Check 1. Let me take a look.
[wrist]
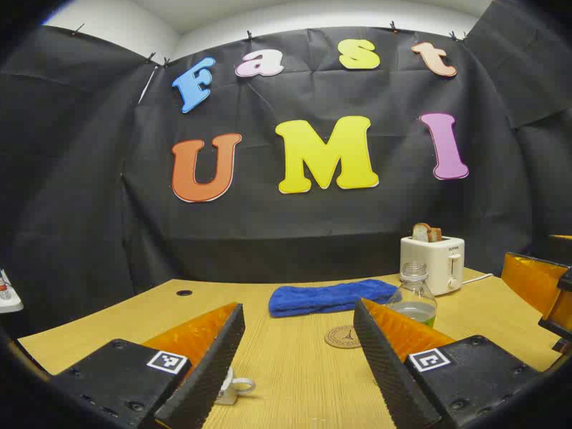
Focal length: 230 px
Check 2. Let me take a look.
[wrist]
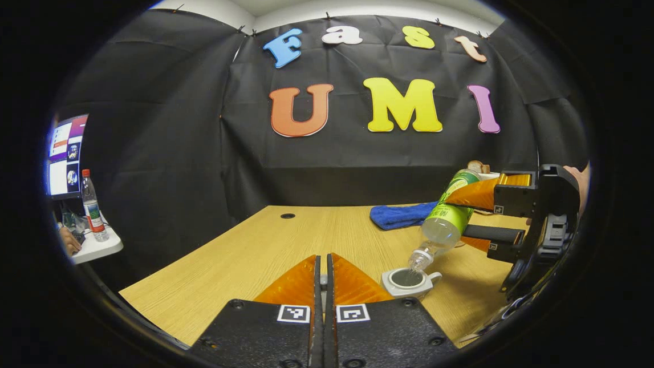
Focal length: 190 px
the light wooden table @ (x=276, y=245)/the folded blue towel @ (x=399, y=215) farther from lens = the folded blue towel
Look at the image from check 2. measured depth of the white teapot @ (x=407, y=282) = 17.5 centimeters
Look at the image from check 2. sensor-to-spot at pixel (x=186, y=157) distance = 61.5 centimeters
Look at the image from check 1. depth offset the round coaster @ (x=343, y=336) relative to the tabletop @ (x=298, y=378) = 11.2 centimeters
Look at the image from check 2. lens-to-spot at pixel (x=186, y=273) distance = 22.8 centimeters
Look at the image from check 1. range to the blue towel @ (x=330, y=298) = 50.0 centimeters
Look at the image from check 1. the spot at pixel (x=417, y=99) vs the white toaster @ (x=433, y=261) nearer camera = the white toaster @ (x=433, y=261)
